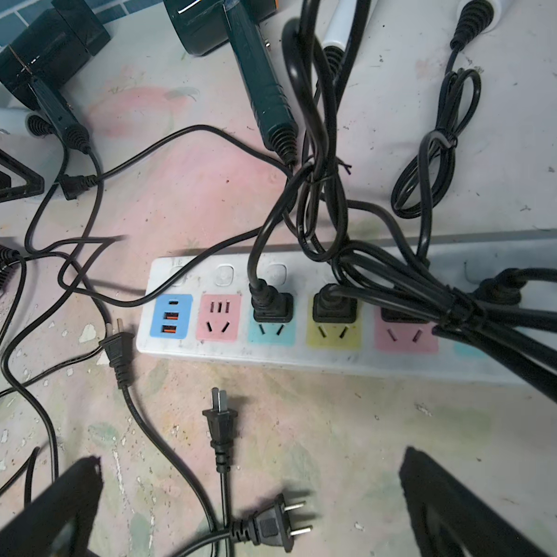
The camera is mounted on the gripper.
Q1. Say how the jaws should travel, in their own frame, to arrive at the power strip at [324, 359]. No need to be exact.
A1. In the gripper frame, the offset from the fingertips to the power strip at [324, 359] is 5 cm right, 4 cm down and 10 cm forward.

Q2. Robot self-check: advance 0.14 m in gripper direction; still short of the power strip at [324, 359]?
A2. no

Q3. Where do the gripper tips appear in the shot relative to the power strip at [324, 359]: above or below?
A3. The gripper tips appear below the power strip at [324, 359] in the shot.

